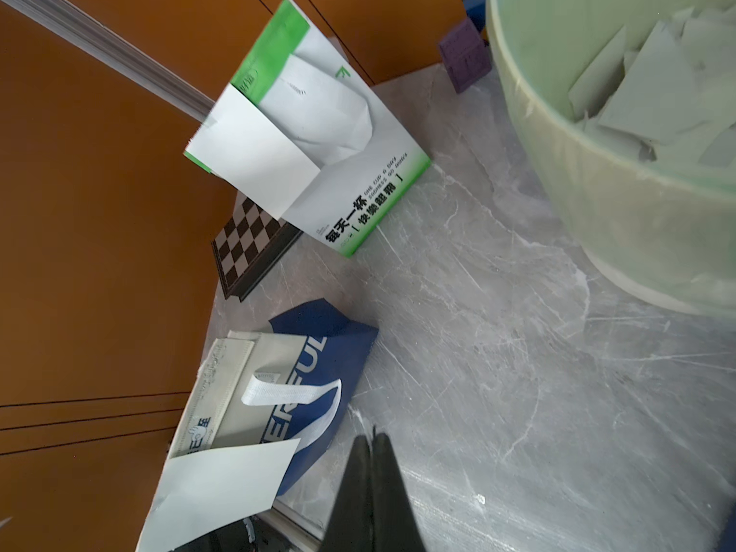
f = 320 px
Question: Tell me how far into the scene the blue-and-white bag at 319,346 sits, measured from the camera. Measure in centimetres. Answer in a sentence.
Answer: From the lens, the blue-and-white bag at 319,346 is about 34.8 centimetres away.

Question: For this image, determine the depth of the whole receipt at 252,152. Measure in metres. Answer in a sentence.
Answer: Measured from the camera, the whole receipt at 252,152 is 0.382 metres away.

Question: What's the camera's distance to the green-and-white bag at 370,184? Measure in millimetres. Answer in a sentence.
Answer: In this image, the depth of the green-and-white bag at 370,184 is roughly 470 millimetres.

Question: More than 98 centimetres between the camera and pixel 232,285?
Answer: No

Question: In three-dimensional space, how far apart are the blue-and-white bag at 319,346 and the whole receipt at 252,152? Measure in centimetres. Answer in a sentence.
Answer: The straight-line distance between the blue-and-white bag at 319,346 and the whole receipt at 252,152 is 22.6 centimetres.

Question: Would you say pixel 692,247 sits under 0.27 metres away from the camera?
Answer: Yes

